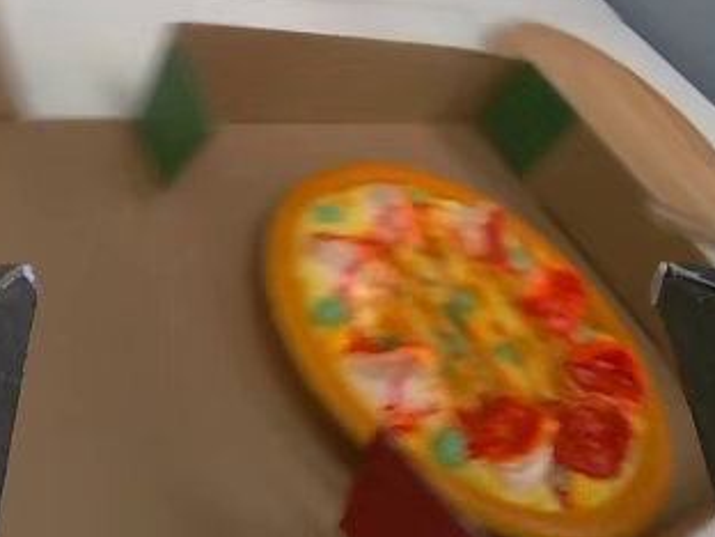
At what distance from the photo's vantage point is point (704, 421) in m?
0.101

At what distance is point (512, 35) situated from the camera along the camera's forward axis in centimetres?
61.3

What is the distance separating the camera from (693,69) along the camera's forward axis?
2.682 ft

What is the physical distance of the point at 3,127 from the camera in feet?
0.976

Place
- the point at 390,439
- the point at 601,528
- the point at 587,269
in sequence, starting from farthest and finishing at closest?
the point at 587,269 > the point at 601,528 > the point at 390,439

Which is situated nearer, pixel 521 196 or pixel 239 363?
pixel 239 363

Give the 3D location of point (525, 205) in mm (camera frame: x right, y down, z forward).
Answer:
(85, -32, 467)

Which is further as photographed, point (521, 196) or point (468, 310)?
point (521, 196)

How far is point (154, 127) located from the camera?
328 millimetres

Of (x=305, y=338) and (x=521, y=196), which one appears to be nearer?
(x=305, y=338)

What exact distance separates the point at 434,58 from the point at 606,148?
9.3 cm

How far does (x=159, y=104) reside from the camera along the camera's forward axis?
325mm

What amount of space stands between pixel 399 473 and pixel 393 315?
0.086 metres

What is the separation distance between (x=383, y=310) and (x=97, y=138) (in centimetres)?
12.0

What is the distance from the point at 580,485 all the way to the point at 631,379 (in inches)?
2.68

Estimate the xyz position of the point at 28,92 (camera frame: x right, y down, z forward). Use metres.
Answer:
(-0.119, -0.063, 0.318)

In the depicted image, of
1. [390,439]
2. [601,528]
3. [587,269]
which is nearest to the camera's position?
[390,439]

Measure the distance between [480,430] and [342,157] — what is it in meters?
0.153

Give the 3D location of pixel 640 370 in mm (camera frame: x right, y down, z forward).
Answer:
(111, 40, 372)

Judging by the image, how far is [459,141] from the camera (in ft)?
1.564

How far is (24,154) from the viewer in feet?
0.972

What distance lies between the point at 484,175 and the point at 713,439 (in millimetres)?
374

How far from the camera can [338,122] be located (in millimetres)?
426
